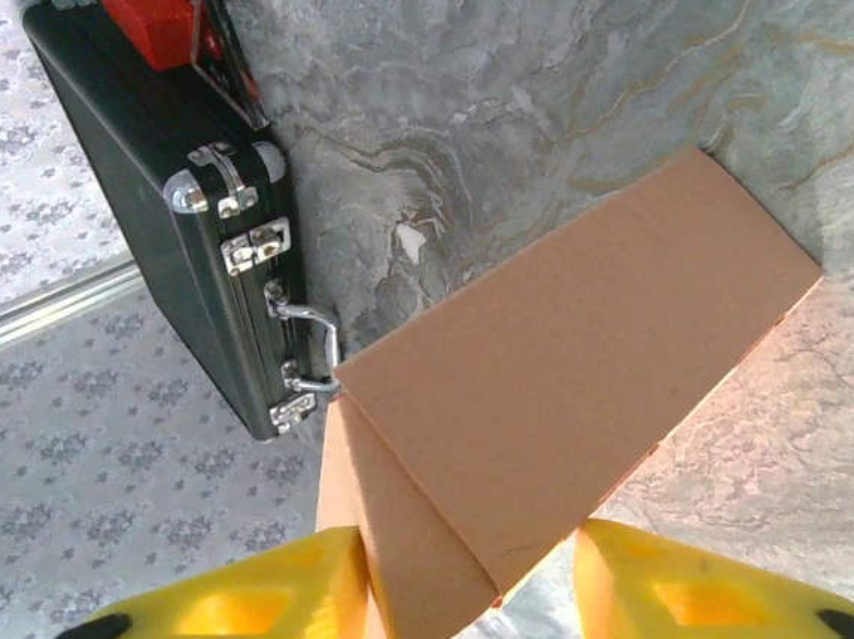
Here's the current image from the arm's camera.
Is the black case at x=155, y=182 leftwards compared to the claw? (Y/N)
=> Y
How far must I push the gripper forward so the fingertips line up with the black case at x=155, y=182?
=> Roughly 0.224 m.
